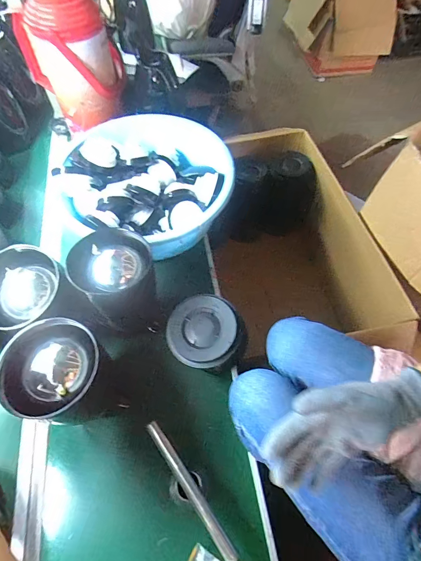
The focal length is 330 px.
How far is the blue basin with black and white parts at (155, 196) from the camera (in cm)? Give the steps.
Opposite edges: (52, 174), (235, 174)
Physical size ≈ 39.2 cm
Size in pixels = 235 − 52 = 183 px
Depth = focal length × physical size / size in pixels = 330 × 39.2 / 183 = 70.7 cm
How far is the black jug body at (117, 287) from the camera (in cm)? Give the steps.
Opposite edges: (121, 228), (121, 332)
Physical size ≈ 18.4 cm
Size in pixels = 332 − 228 = 104 px
Depth = focal length × physical size / size in pixels = 330 × 18.4 / 104 = 58.4 cm
